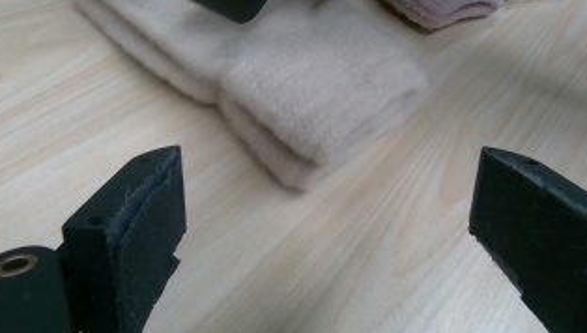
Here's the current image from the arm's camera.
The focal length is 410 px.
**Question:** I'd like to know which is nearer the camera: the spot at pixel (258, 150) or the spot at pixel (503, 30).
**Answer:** spot at pixel (258, 150)

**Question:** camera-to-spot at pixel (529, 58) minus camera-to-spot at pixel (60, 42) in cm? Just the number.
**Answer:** 6.9

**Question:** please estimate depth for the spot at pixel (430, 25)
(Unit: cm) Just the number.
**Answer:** 23.2

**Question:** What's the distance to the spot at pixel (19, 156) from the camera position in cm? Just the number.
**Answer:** 14.7

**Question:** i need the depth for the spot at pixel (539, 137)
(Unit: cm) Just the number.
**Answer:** 21.0

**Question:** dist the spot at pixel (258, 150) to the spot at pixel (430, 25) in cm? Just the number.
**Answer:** 13.9

